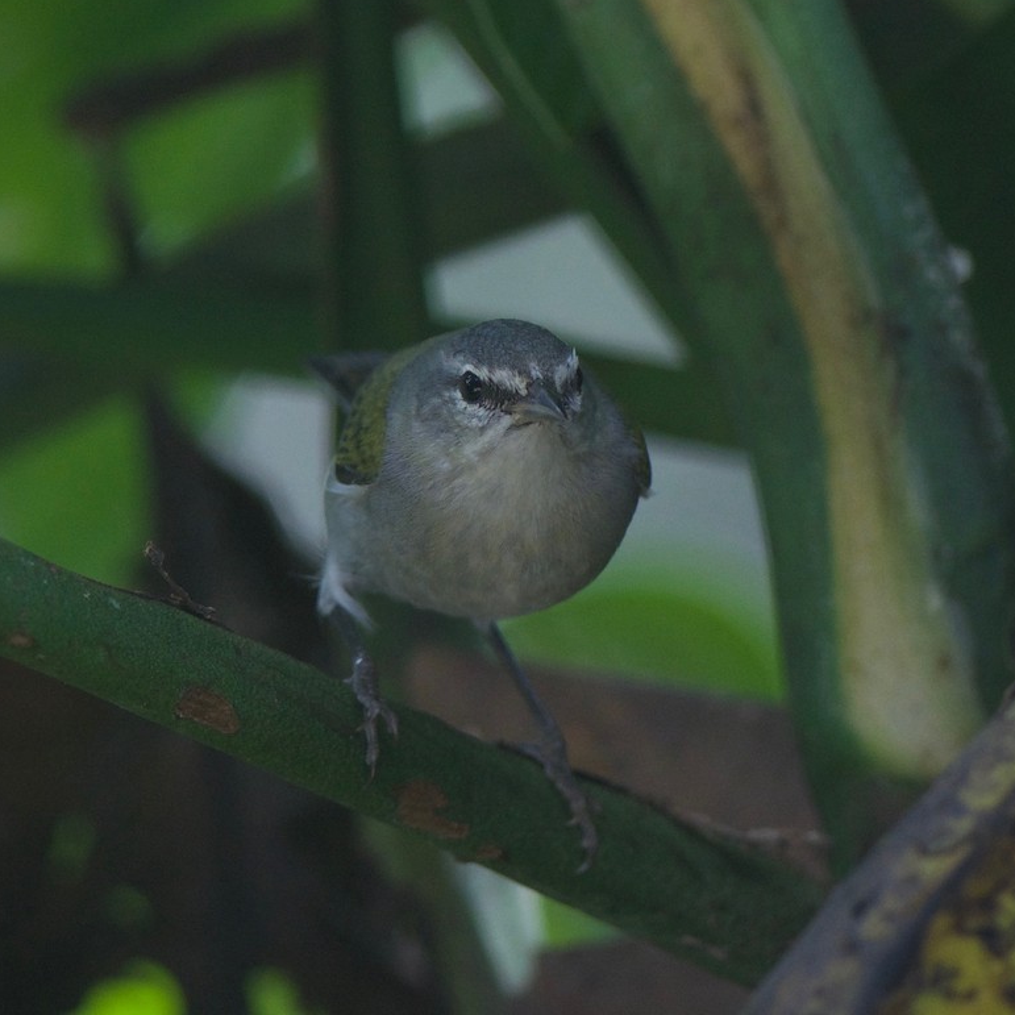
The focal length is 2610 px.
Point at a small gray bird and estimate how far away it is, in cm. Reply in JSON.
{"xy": [474, 495], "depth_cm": 39.2}
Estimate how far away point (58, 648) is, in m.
0.271
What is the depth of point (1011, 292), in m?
0.387
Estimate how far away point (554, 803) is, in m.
0.313
